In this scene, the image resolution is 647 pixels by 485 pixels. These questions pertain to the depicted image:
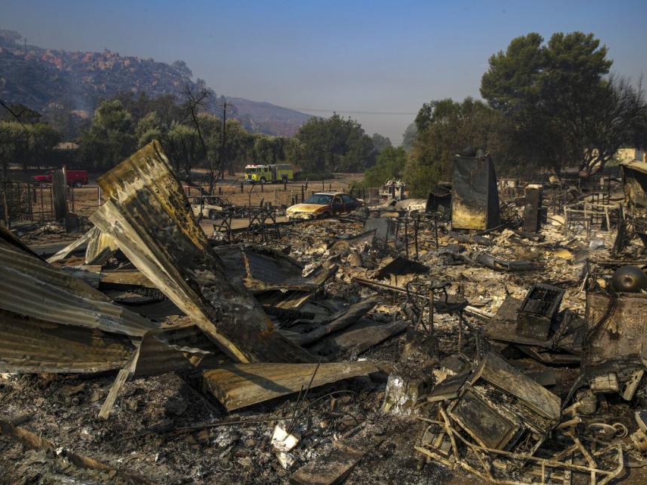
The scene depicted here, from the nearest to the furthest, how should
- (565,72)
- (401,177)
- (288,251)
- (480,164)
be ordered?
(288,251) < (480,164) < (401,177) < (565,72)

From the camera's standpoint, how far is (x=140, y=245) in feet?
15.4

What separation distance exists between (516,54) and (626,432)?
192ft

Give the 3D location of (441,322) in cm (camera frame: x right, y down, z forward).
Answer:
(177, 121, 797)

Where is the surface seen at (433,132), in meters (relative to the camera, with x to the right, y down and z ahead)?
(5.93, -5.95, 28.45)

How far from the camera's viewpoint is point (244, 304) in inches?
200

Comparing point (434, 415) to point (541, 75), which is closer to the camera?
point (434, 415)

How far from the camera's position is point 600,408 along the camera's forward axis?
202 inches

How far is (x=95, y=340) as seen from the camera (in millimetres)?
4606

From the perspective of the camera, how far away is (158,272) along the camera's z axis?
4.73 metres

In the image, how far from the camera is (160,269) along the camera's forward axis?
15.5 ft

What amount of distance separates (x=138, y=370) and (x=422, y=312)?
3.42 metres

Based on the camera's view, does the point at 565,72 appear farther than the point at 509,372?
Yes

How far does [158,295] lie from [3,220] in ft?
43.5

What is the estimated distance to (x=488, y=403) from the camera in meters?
4.39

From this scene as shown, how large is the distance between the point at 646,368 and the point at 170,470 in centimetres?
436

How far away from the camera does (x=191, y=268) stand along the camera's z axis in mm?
4945

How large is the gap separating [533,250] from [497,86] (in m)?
49.0

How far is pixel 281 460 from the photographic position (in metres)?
4.20

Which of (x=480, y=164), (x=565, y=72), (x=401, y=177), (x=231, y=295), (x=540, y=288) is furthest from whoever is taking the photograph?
(x=565, y=72)

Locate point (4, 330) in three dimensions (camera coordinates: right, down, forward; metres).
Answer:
(-2.65, 0.73, 4.31)

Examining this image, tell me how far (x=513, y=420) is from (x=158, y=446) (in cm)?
293

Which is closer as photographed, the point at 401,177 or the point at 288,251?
the point at 288,251
